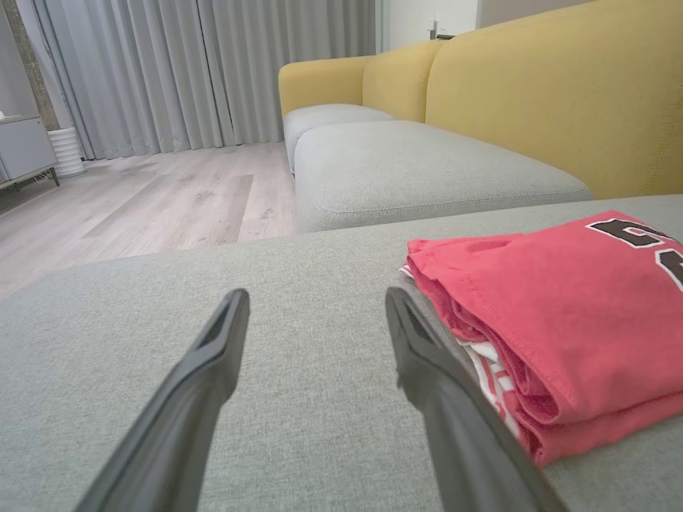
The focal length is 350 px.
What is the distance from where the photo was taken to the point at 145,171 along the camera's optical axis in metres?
2.620

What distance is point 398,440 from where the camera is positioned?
175mm

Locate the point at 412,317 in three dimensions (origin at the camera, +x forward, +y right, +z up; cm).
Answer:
(9.1, 1.8, -1.6)

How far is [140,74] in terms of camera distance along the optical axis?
3087mm

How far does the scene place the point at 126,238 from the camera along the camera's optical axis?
1.427 meters

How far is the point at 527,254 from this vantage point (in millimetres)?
238

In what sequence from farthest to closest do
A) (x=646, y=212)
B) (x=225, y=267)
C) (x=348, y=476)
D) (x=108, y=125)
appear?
1. (x=108, y=125)
2. (x=646, y=212)
3. (x=225, y=267)
4. (x=348, y=476)

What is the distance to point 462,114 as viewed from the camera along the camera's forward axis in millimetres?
1284

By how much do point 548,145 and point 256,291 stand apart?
862mm

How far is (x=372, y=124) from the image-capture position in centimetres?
137.5

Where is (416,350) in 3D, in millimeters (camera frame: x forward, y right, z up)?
(80, 17, -22)

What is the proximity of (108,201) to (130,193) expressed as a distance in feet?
0.488

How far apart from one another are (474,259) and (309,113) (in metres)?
2.170

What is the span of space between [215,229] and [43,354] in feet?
4.198

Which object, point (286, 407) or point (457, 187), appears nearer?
point (286, 407)

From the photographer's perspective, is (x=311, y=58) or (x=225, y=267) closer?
(x=225, y=267)

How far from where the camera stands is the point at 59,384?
216 millimetres

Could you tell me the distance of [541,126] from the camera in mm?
895

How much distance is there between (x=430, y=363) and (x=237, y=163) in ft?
9.213

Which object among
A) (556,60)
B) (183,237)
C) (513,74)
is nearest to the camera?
(556,60)

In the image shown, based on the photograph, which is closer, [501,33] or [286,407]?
[286,407]

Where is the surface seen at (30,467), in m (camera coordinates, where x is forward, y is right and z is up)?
(0.163, -0.168, -0.115)

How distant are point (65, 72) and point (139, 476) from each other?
4.193m
